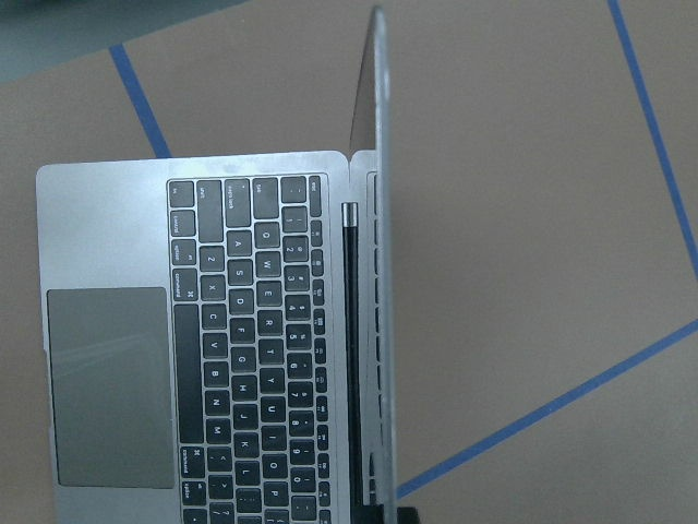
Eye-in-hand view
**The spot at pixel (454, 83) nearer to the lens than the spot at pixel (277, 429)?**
no

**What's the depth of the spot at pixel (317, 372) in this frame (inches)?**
13.2 inches

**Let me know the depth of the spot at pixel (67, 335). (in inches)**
13.0 inches

